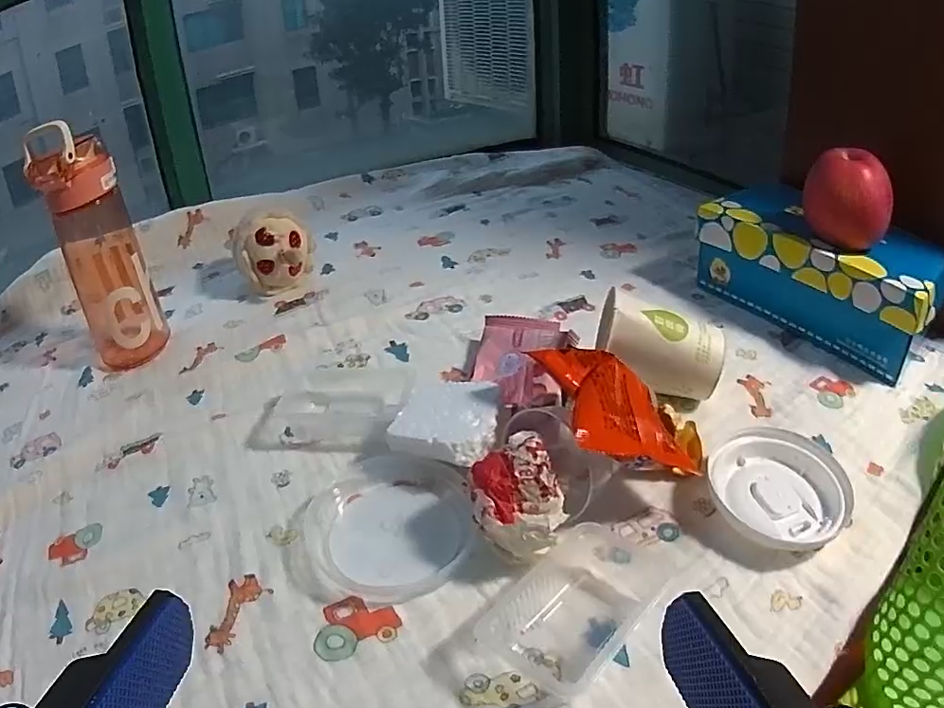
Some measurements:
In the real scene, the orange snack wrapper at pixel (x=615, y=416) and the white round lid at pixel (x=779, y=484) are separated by 5.0 inches, point to point.
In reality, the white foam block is 2.6 inches wide.
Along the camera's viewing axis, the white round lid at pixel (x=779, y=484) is 12.2 inches out.
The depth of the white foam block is 13.5 inches.
